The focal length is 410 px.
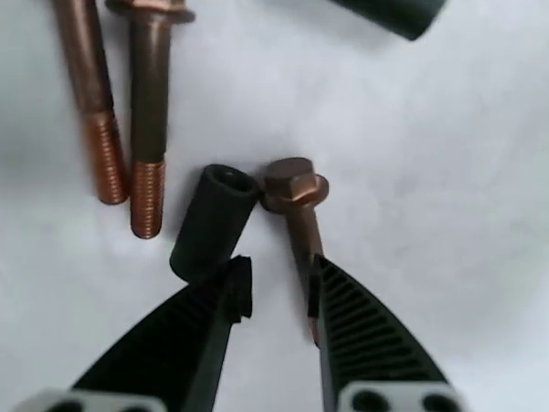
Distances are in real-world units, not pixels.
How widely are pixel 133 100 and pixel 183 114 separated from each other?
0.051ft

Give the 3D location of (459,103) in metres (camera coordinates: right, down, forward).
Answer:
(0.056, -0.031, 0.125)

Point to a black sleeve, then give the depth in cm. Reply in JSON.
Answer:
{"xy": [214, 220], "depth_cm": 12.4}

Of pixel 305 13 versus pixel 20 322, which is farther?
pixel 20 322

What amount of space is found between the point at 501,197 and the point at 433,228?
0.023m

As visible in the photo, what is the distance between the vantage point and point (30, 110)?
0.125 metres

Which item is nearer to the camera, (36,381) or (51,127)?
(51,127)

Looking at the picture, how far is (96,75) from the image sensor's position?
113 mm

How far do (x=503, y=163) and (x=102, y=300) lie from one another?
148 mm

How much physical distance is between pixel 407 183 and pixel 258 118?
0.053 meters

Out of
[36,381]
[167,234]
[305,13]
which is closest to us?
[305,13]

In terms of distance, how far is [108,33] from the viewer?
0.382 feet

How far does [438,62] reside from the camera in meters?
0.120

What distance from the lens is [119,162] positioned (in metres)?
0.128

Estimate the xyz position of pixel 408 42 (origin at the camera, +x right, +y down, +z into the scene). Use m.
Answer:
(0.038, -0.046, 0.118)

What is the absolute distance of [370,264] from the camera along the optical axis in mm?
148

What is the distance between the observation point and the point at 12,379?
0.563 feet

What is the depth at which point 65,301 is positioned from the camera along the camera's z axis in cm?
15.5

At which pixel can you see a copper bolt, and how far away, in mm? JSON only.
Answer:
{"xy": [294, 188], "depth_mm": 127}
